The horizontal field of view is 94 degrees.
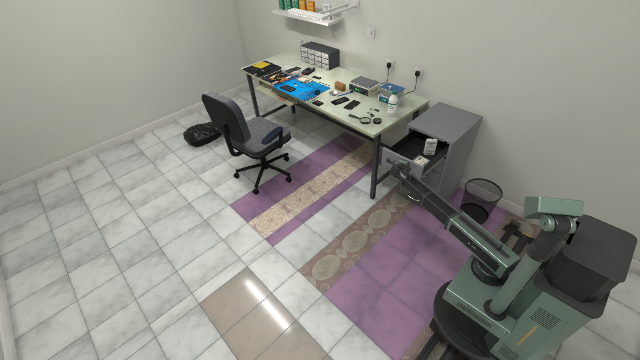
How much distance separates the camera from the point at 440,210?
59.59 inches

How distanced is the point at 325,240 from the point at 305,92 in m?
1.275

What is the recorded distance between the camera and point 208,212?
8.724 ft

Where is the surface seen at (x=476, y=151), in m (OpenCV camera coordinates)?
(1.260, -0.229, 2.417)

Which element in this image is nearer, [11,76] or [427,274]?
[427,274]

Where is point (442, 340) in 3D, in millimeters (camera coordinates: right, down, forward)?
(726, 952, 1780)

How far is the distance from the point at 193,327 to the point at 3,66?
2.843 metres

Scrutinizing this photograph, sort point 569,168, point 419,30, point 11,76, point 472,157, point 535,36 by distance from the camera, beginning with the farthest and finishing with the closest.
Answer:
point 11,76 > point 472,157 > point 419,30 > point 569,168 > point 535,36

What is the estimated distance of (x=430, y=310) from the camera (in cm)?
191.4

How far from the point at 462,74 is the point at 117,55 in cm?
336.1

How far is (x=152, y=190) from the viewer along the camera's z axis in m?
2.920

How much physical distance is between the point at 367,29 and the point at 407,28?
38.5cm

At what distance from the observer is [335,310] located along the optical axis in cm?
195.0

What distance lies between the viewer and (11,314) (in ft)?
6.766

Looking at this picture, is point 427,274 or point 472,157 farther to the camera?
point 472,157

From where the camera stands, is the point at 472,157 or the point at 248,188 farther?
the point at 248,188

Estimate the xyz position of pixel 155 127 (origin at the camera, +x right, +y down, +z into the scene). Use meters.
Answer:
(-2.060, -0.657, 3.759)

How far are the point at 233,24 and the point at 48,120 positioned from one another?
2303 millimetres

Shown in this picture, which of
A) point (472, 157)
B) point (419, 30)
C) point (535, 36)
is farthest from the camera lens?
point (472, 157)

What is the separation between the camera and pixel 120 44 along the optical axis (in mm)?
3137

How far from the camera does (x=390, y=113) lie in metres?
2.219

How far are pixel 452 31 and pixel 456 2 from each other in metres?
0.177

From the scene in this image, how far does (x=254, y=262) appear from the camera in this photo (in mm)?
2253
